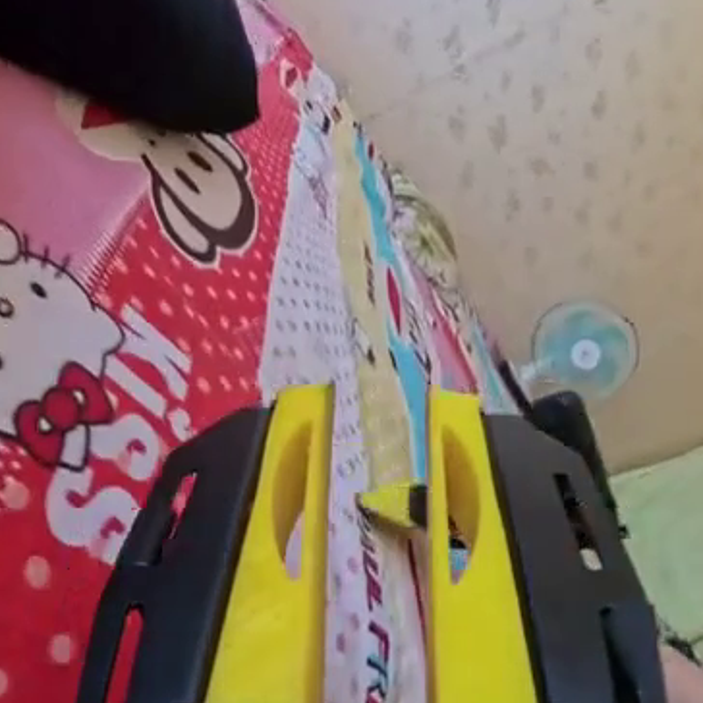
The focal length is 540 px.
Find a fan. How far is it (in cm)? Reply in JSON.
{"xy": [588, 348], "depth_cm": 159.5}
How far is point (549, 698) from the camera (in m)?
0.06
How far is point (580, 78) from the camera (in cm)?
132.5
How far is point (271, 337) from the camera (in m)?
0.32
